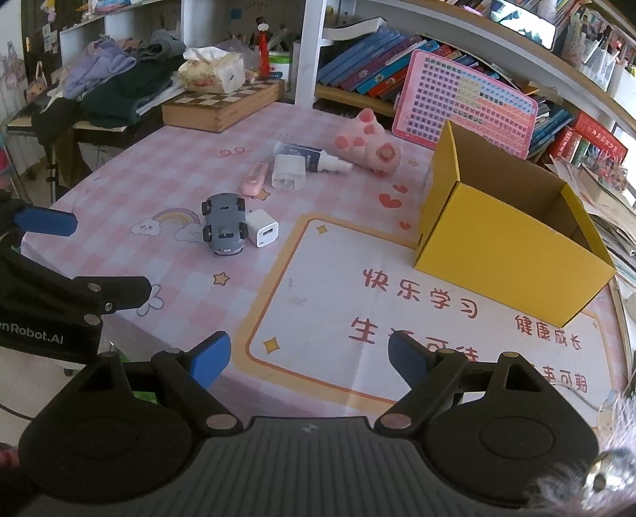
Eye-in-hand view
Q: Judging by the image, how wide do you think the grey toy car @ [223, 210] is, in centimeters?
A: 3.9 centimeters or so.
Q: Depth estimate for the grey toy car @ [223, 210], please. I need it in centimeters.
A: The camera is 27.8 centimeters from the grey toy car @ [223, 210].
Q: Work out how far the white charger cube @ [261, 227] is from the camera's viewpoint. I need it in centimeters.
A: Somewhere near 29.5 centimeters.
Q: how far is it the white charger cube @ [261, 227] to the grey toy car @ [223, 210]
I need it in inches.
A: 1.6 inches
